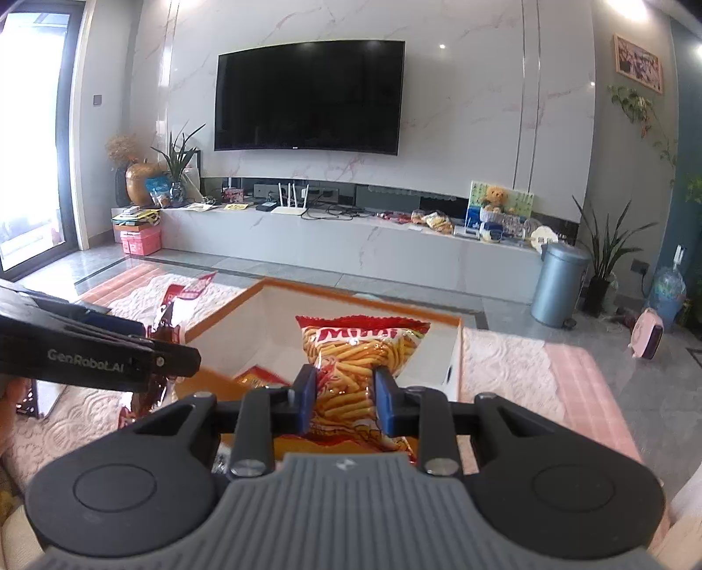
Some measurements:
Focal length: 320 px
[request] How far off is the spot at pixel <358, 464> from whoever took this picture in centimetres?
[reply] 6 centimeters.
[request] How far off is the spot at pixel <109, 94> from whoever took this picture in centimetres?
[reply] 182 centimeters.
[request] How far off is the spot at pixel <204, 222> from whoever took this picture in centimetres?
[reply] 196 centimeters.
